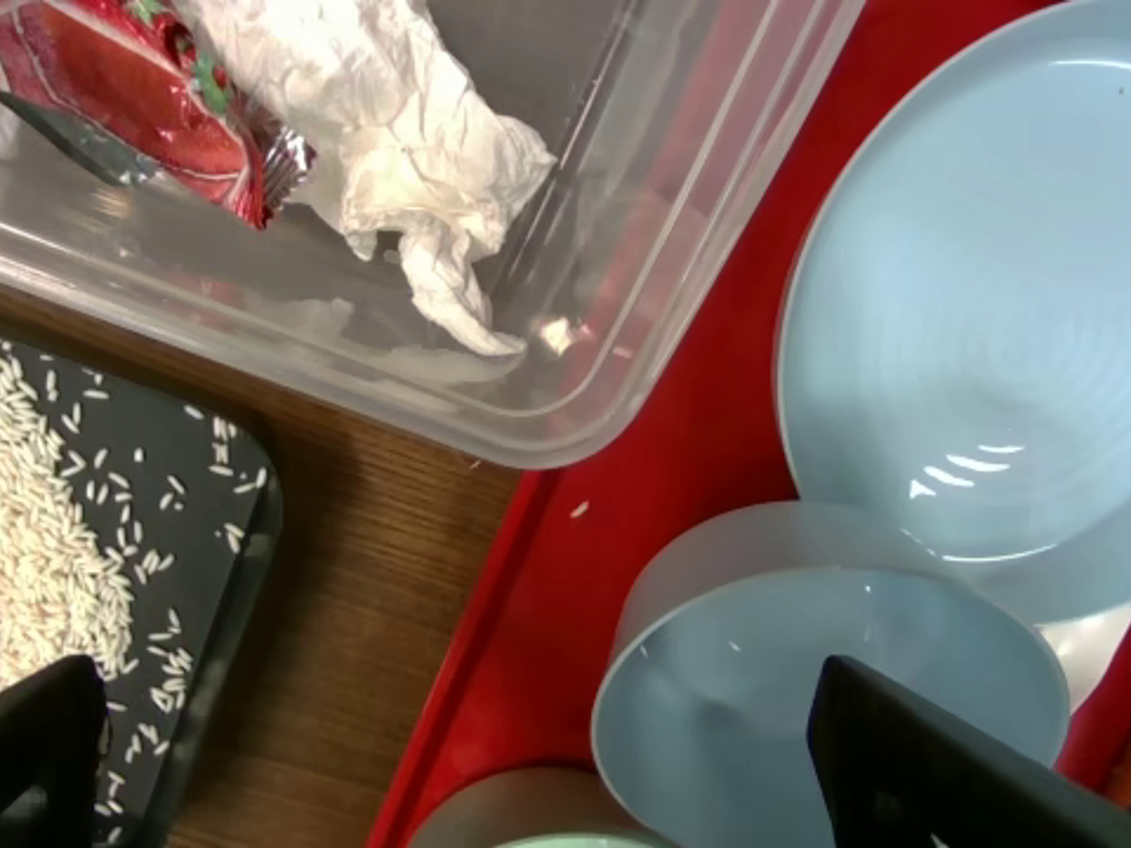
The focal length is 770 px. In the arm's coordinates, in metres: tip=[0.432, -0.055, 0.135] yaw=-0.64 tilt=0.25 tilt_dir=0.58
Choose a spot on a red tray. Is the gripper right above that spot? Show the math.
Red tray: at (691, 467)
Where the gripper would land: (422, 431)
Offset right in the picture ≈ 0.085 m
Offset up in the picture ≈ -0.012 m
Picture right, in the arm's axes = (cos(yaw), sin(yaw)) = (cos(-0.64), sin(-0.64)) = (0.802, -0.597)
Picture up, in the arm's axes = (-sin(yaw), cos(yaw)) = (0.597, 0.802)
Move = offset right · picture right + offset up · picture up = 0.085 · (0.802, -0.597) + (-0.012) · (0.597, 0.802) = (0.061, -0.060) m
New position = tip + move = (0.432, -0.055) + (0.061, -0.060) = (0.493, -0.115) m
Length of the move = √(0.061² + (-0.060)²) = 0.086 m
Lined up (within 0.02 m)? 0.086 ≥ 0.02, so no
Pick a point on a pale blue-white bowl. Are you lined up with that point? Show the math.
Pale blue-white bowl: at (849, 601)
Where the gripper would land: (422, 431)
Offset right in the picture ≈ 0.138 m
Offset up in the picture ≈ -0.055 m
Picture right, in the arm's axes = (cos(yaw), sin(yaw)) = (cos(-0.64), sin(-0.64)) = (0.802, -0.597)
Picture up, in the arm's axes = (-sin(yaw), cos(yaw)) = (0.597, 0.802)
Move = offset right · picture right + offset up · picture up = 0.138 · (0.802, -0.597) + (-0.055) · (0.597, 0.802) = (0.078, -0.126) m
New position = tip + move = (0.432, -0.055) + (0.078, -0.126) = (0.510, -0.181) m
Length of the move = √(0.078² + (-0.126)²) = 0.148 m
Lined up (within 0.02 m)? 0.148 ≥ 0.02, so no
